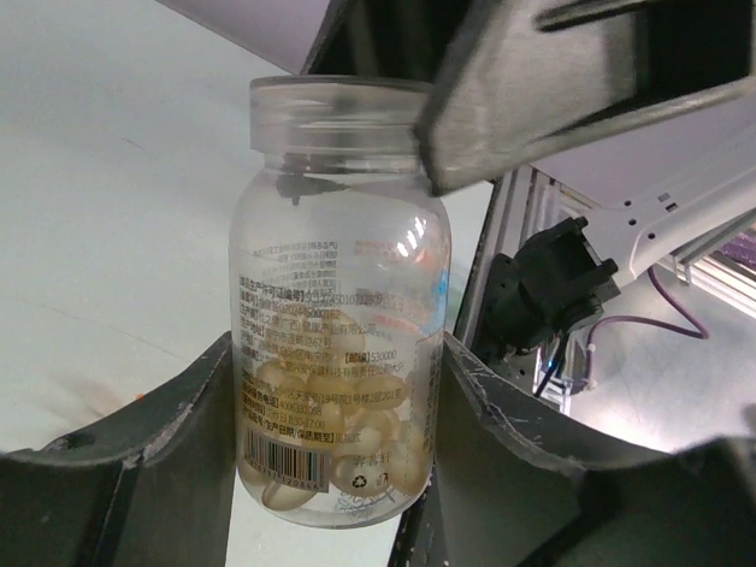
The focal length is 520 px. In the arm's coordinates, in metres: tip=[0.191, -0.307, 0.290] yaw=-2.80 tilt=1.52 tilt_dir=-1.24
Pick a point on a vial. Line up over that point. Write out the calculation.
Vial: at (340, 242)
Going straight down, the gripper lands at: (343, 344)
Offset right in the image ≈ -0.017 m
Offset up in the image ≈ -0.010 m (as if seen from straight overhead; perspective puts the point's pixel above the landing spot)
Image right, in the arm's axes = (cos(yaw), sin(yaw)) = (cos(-2.80), sin(-2.80)) = (-0.942, -0.335)
Image up, in the arm's axes = (-sin(yaw), cos(yaw)) = (0.335, -0.942)
Move = offset right × image right + offset up × image up = -0.017 × (-0.942, -0.335) + (-0.010) × (0.335, -0.942) = (0.013, 0.015) m
Target = tip + move = (0.191, -0.307) + (0.013, 0.015) = (0.204, -0.292) m
Distance to move = √(0.013² + 0.015²) = 0.01985 m
Lined up already (within 0.02 m)? 0.01985 < 0.02, so yes
